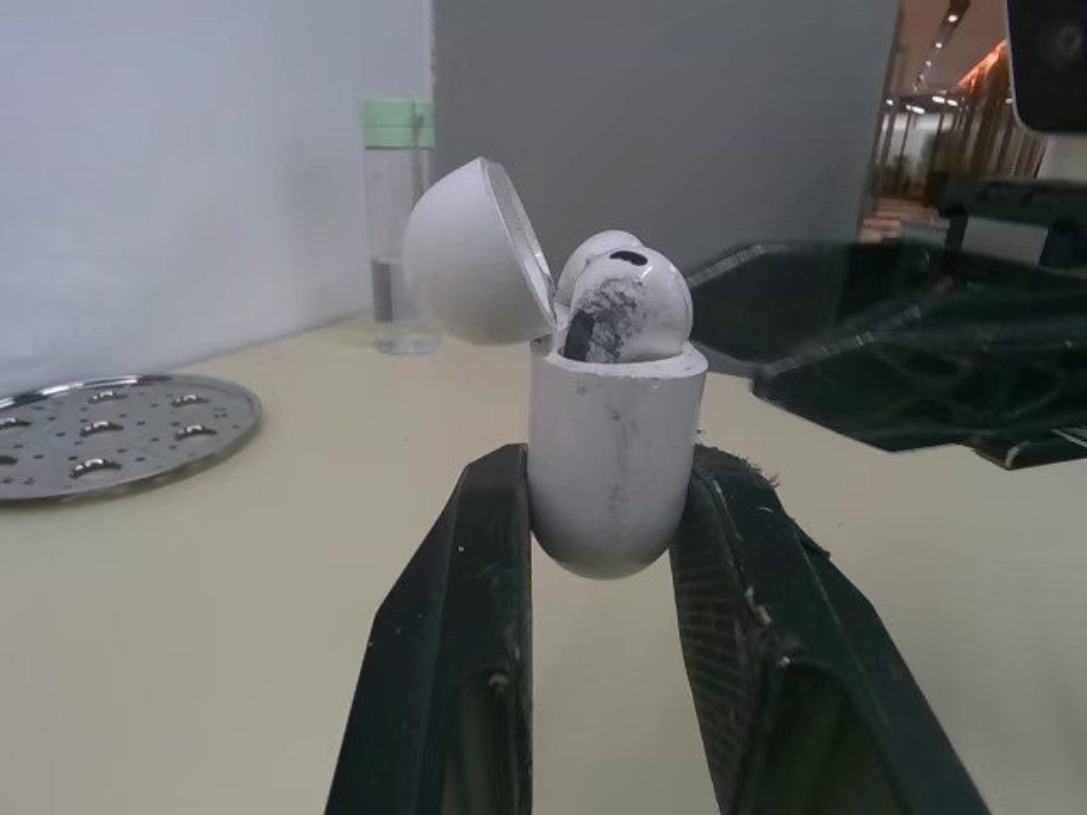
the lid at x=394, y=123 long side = 2.8 inches
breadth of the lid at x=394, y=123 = 1.8 inches
